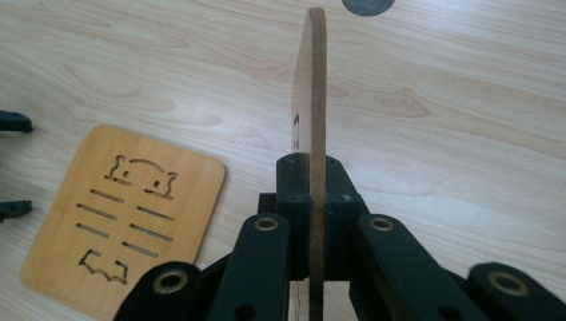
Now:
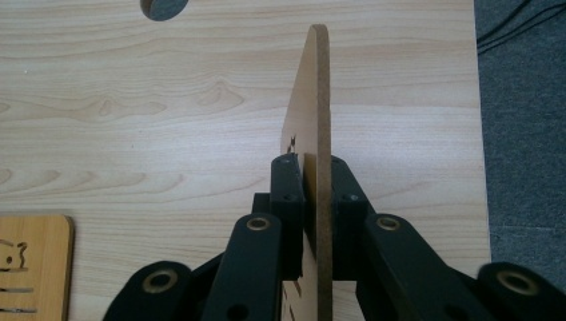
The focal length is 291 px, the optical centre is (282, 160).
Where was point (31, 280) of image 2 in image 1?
[173, 210]
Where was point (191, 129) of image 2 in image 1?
[368, 123]
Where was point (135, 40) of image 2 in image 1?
[329, 25]
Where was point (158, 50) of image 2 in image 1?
[350, 40]
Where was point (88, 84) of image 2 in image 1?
[272, 49]
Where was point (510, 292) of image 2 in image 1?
on the gripper
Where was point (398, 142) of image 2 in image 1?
out of view
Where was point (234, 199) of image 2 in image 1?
[397, 202]
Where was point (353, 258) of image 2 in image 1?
on the gripper
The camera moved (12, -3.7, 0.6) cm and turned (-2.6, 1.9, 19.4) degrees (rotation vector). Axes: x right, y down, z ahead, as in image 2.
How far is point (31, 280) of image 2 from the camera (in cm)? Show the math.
In image 1: (173, 210)
Lens distortion: small
Corrected for the turn = (173, 210) rotated by (2.6, -1.9, -19.4) degrees = (184, 232)
Shift in x = 184 - 31 = 153 px
Pixels from centre = 184 - 282 = -98 px
Depth = (focal length · move right - pixels from centre · move ahead) / shift = (291 · 12 - (-98) · 0.6) / 153 = (3492 - (-58.8)) / 153 = 3550.8 / 153 = 23.2 cm
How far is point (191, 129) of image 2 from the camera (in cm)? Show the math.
In image 1: (368, 123)
Lens distortion: small
Corrected for the turn = (368, 123) rotated by (2.6, -1.9, -19.4) degrees = (339, 85)
Shift in x = 339 - 191 = 148 px
Pixels from centre = 339 - 282 = 57 px
Depth = (focal length · move right - pixels from centre · move ahead) / shift = (291 · 12 - 57 · 0.6) / 148 = (3492 - 34.2) / 148 = 3457.8 / 148 = 23.4 cm
